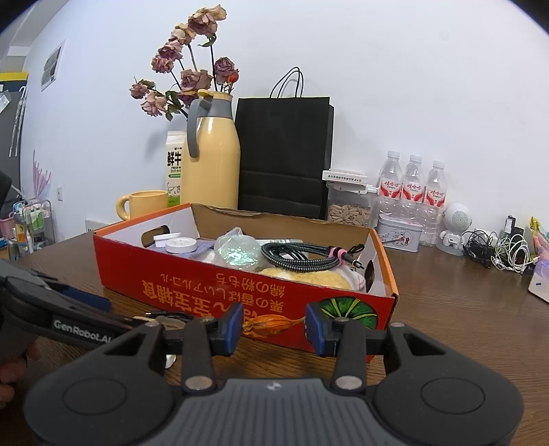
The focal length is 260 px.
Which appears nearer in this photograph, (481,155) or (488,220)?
(481,155)

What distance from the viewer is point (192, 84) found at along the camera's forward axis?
19.89 inches

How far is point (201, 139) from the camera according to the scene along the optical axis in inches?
19.18

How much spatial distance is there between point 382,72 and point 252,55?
39.4cm

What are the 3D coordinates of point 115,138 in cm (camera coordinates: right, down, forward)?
(-70.5, -48.2, 89.1)

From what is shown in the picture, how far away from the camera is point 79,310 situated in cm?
11.6

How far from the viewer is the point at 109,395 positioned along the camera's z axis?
0.142 feet

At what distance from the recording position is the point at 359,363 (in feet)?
0.213

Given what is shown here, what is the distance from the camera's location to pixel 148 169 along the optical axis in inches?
34.35

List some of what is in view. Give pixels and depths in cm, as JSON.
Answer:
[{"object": "box", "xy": [206, 285], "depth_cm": 21.5}, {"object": "black paper bag", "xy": [285, 154], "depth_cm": 59.0}]

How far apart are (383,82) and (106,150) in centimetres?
114.2

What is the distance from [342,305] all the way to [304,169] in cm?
45.5

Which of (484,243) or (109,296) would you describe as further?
(484,243)

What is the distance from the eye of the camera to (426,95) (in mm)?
508

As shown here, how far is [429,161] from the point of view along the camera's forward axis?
566 millimetres

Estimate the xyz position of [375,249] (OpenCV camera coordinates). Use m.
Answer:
(0.127, 0.002, 0.308)

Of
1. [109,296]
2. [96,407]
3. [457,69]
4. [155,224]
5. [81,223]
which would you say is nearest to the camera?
[96,407]

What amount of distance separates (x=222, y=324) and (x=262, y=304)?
108 millimetres
